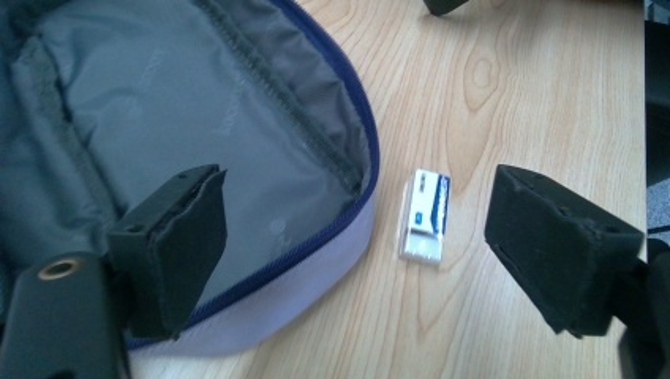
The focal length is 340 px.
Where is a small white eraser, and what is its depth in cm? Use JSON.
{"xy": [427, 193], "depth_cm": 16.2}
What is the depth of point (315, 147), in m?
0.17
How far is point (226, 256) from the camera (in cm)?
14.4
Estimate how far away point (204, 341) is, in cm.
12.3
